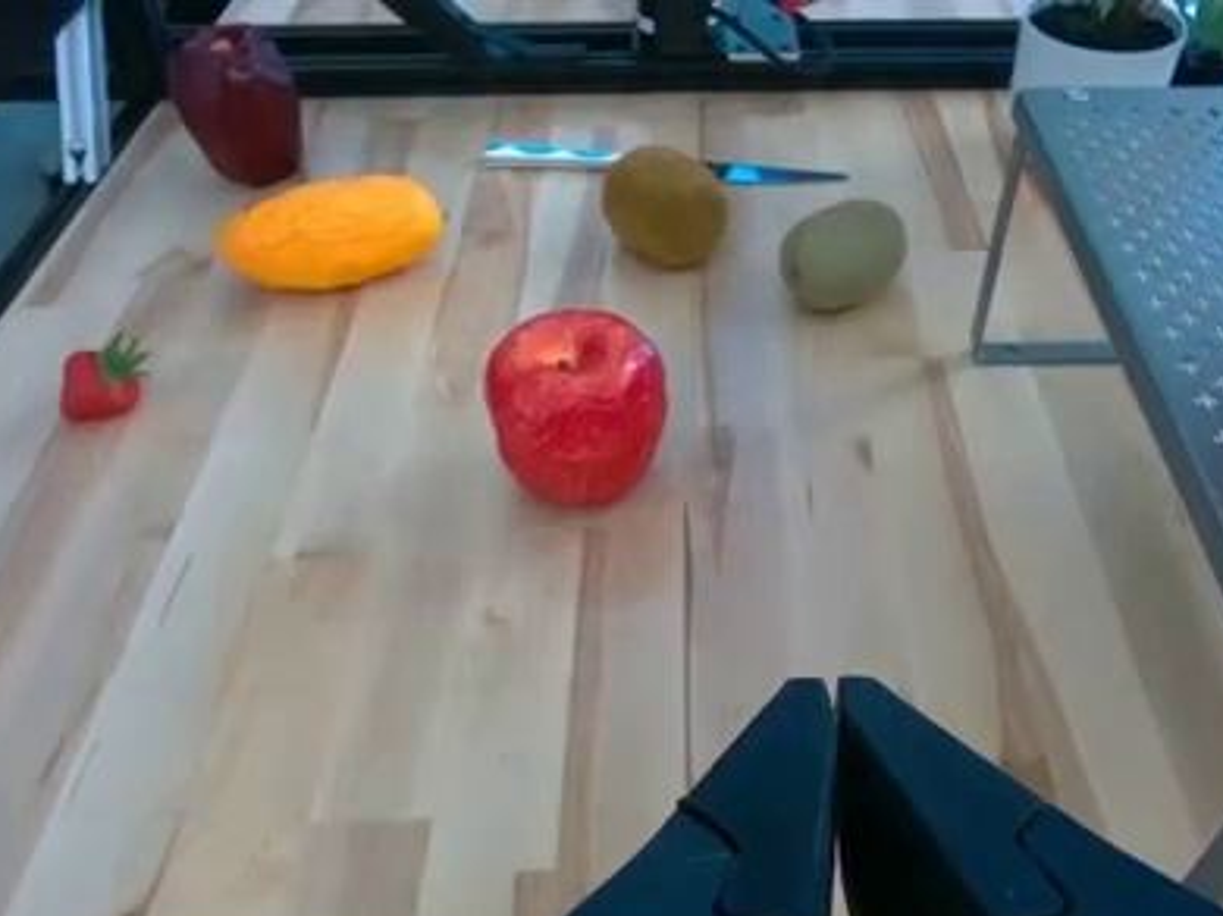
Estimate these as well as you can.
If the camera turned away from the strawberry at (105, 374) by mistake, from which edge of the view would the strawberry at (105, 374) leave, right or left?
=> Left
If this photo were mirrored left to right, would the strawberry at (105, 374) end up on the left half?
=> No
